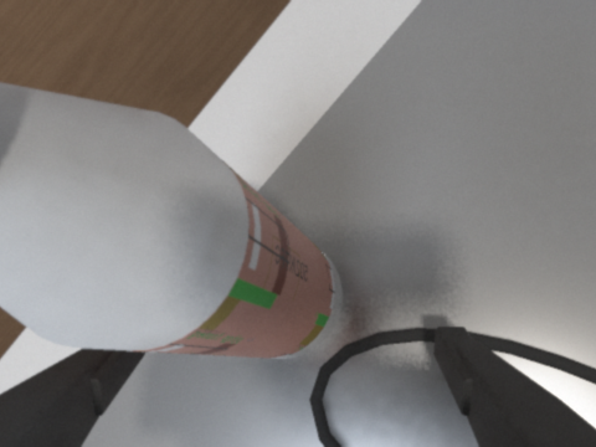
[INFO] farther of the bottle at [111, 224] and point [355, 87]: point [355, 87]
[INFO] distance between point [369, 137] and the bottle at [111, 224] (metres): 0.168
[INFO] point [178, 368] depth (metres): 0.221
[INFO] line length point [178, 368] to point [309, 255] (metres): 0.104
[INFO] point [493, 288] camera depth (metres): 0.186
[INFO] range to point [319, 378] (metres): 0.193
[INFO] point [355, 87] to point [493, 288] dist (metres): 0.125
[INFO] point [430, 204] observed depth (metres): 0.206
